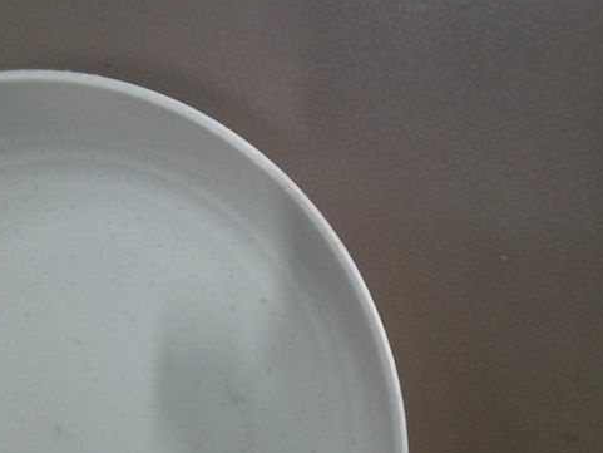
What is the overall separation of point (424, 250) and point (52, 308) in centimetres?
11.3

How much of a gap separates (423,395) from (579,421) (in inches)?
1.78

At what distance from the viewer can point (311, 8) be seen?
0.180 m

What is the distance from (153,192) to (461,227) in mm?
92

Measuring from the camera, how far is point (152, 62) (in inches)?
7.29

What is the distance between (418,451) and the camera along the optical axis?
16.7 cm

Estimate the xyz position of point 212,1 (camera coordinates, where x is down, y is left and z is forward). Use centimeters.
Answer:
(-6.9, 2.7, 18.4)

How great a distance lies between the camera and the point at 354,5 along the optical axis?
178 millimetres

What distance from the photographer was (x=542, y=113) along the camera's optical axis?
0.169 m

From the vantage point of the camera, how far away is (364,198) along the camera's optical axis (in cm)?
17.4

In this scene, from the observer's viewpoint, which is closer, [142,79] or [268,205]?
[268,205]

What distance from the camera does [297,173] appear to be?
0.581 feet

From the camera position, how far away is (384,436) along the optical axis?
15.1 cm

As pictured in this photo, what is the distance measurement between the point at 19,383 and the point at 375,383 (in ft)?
0.354

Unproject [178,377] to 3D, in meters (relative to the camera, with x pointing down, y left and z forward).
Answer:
(0.044, 0.036, 0.172)

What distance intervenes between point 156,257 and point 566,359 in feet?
0.407

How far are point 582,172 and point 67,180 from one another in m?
0.152

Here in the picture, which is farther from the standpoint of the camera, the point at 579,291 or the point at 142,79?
the point at 142,79

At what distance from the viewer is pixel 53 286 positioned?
0.179m

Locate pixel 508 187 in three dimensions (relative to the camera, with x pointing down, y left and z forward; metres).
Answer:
(-0.011, -0.061, 0.169)
